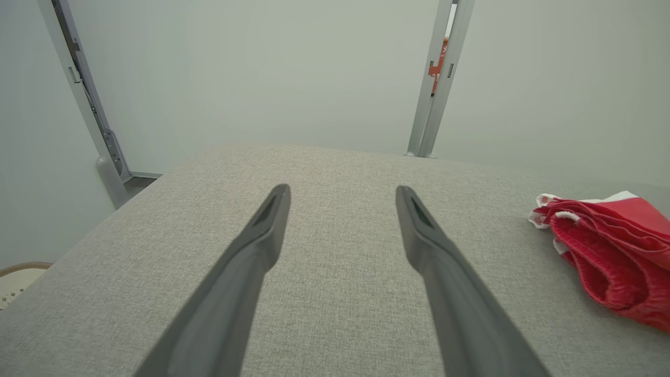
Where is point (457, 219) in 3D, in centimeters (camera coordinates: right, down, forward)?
(14.8, 4.9, 30.5)

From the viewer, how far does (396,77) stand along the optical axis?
68.6cm

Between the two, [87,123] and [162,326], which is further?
[87,123]

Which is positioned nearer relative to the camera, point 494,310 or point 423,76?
point 494,310

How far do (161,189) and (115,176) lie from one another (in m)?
0.488

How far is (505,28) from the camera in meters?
0.603

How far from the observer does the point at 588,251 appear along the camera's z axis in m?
0.219

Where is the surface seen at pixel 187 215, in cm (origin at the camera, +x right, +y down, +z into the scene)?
(-17.4, 4.4, 30.1)

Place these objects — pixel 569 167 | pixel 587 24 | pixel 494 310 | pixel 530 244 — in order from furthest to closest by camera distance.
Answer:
1. pixel 569 167
2. pixel 587 24
3. pixel 530 244
4. pixel 494 310

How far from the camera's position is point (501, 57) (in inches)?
25.00

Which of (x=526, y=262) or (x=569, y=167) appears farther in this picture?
(x=569, y=167)

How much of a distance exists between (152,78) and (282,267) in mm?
801

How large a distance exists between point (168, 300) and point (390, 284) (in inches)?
7.51

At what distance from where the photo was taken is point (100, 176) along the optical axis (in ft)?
2.147

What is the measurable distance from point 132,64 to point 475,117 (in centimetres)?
100.2

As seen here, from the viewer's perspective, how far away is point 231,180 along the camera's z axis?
367mm

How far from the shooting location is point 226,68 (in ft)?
2.342

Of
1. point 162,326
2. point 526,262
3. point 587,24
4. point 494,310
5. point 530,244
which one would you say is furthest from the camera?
point 587,24

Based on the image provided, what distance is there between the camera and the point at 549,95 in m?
0.664

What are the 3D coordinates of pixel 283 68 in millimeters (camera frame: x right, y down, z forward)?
(-138, -302, 701)

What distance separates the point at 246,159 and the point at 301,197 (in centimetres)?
15.0

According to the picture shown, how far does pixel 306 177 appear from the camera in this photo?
0.372m

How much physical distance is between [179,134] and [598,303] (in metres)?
0.999
